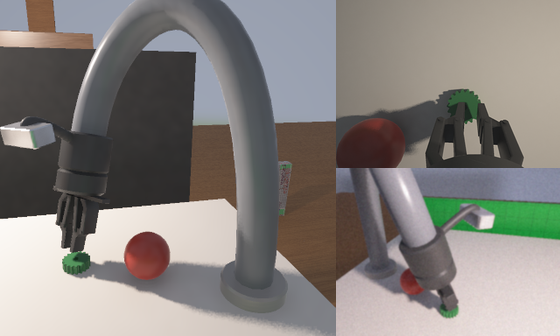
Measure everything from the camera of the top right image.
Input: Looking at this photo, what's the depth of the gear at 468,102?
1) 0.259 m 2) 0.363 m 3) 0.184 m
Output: 3
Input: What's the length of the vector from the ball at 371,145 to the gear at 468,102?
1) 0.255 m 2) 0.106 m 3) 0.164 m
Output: 2
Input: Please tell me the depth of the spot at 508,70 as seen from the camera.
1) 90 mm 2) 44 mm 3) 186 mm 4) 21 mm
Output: 3
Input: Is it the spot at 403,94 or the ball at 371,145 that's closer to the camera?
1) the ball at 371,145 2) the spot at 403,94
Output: 1
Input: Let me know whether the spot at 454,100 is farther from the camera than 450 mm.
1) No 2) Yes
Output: 1
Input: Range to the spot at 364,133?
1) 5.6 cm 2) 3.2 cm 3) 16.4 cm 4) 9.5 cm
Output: 3
